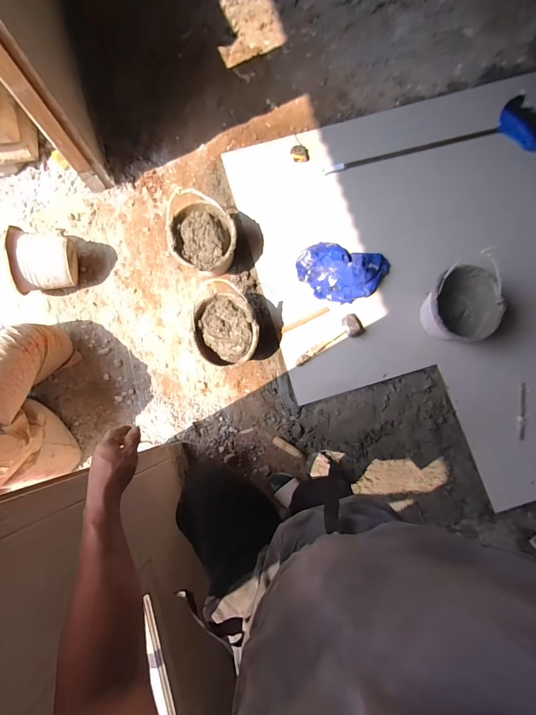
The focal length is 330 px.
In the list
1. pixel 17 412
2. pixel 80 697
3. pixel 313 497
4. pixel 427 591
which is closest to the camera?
pixel 427 591

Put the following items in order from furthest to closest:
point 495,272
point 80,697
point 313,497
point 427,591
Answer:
1. point 495,272
2. point 313,497
3. point 80,697
4. point 427,591

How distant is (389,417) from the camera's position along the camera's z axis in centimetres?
131.5

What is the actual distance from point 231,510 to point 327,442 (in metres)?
0.710

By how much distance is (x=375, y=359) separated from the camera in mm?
1346

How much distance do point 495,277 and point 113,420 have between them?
1.569 meters

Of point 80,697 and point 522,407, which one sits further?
point 522,407

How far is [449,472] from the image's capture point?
1.284 m

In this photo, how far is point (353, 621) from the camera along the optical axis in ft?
0.825

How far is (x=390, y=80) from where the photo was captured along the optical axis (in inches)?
63.93

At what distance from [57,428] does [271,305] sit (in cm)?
94.3

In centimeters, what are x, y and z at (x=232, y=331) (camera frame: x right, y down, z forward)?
(-13.2, -9.9, 122.0)

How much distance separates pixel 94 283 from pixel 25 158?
61.4 cm

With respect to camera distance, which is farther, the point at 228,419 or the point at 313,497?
the point at 228,419

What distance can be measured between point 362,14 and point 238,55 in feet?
2.242

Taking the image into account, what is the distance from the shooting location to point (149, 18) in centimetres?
160.0

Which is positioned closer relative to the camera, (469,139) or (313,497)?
(313,497)

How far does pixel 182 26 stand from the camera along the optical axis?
5.344ft

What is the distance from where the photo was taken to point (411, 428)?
1.303 metres

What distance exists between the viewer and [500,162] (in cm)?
154.2

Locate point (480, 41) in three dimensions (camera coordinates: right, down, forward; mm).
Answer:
(1049, -1552, 1601)

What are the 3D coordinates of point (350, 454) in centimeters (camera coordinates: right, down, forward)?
(32.6, 38.3, 128.1)

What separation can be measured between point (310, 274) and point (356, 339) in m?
0.336
